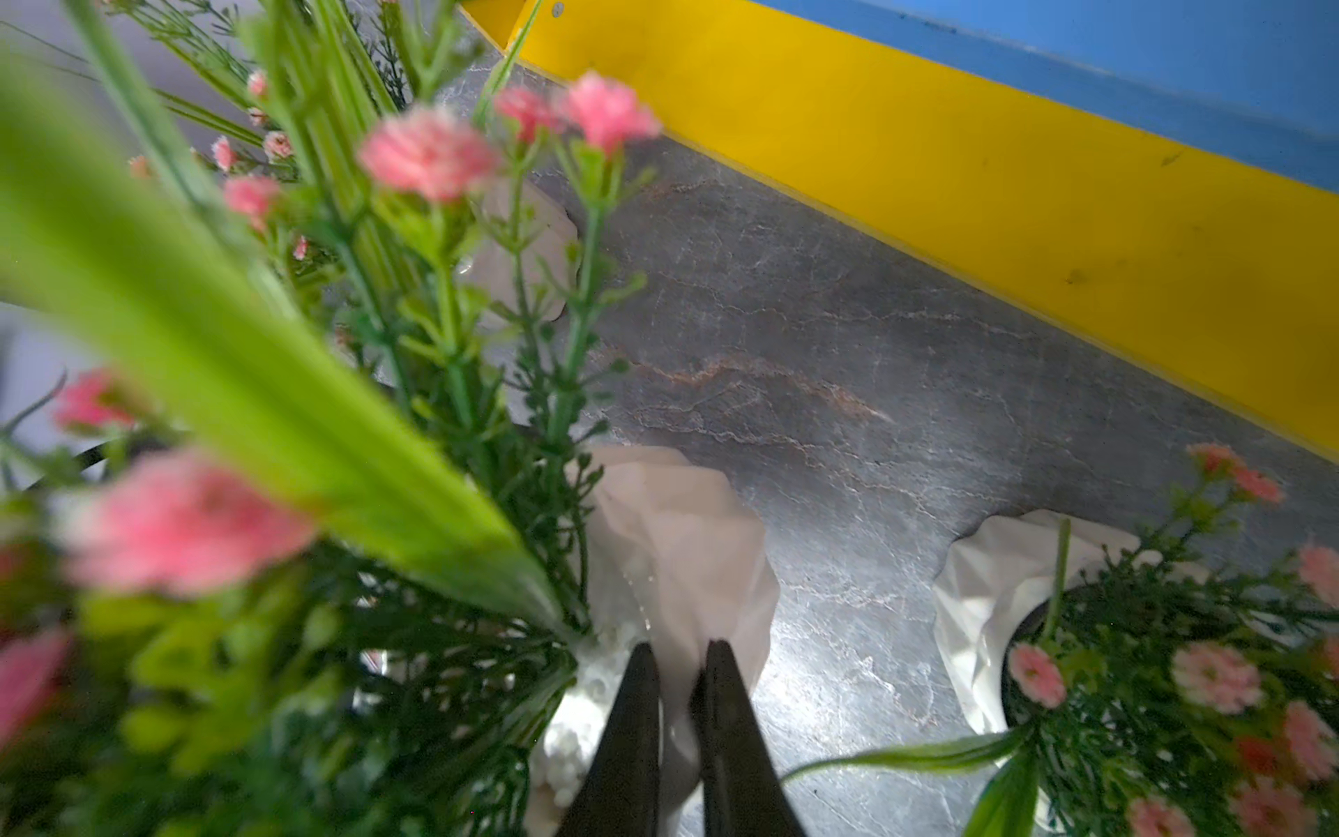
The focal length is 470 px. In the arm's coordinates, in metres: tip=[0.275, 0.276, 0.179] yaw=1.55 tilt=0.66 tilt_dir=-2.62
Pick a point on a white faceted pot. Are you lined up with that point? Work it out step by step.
White faceted pot: at (653, 594)
Going straight down, the gripper lands at: (676, 674)
Offset right in the picture ≈ -0.005 m
Offset up in the picture ≈ 0.014 m
Picture right, in the arm's axes = (cos(yaw), sin(yaw)) = (cos(1.55), sin(1.55)) = (0.021, 1.000)
Picture up, in the arm's axes = (-sin(yaw), cos(yaw)) = (-1.000, 0.021)
Move = offset right × picture right + offset up × picture up = -0.005 × (0.021, 1.000) + 0.014 × (-1.000, 0.021) = (-0.014, -0.005) m
New position = tip + move = (0.275, 0.276) + (-0.014, -0.005) = (0.261, 0.271) m
Length of the move = √((-0.014)² + (-0.005)²) = 0.015 m
Lined up (within 0.02 m)? 0.015 < 0.02, so yes
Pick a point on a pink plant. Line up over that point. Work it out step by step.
Pink plant: at (1215, 675)
Going straight down, the gripper lands at: (676, 674)
Offset right in the picture ≈ 0.092 m
Offset up in the picture ≈ 0.007 m
Picture right, in the arm's axes = (cos(yaw), sin(yaw)) = (cos(1.55), sin(1.55)) = (0.021, 1.000)
Picture up, in the arm's axes = (-sin(yaw), cos(yaw)) = (-1.000, 0.021)
Move = offset right × picture right + offset up × picture up = 0.092 × (0.021, 1.000) + 0.007 × (-1.000, 0.021) = (-0.005, 0.092) m
New position = tip + move = (0.275, 0.276) + (-0.005, 0.092) = (0.270, 0.368) m
Length of the move = √((-0.005)² + 0.092²) = 0.092 m
Lined up already (within 0.02 m)? 0.092 ≥ 0.02, so no
